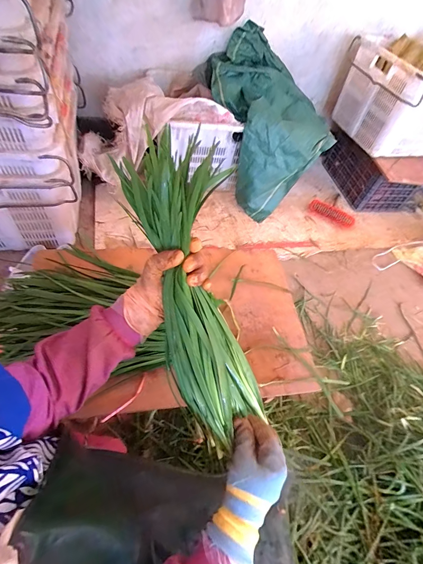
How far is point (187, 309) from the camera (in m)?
0.360
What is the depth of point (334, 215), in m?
1.471
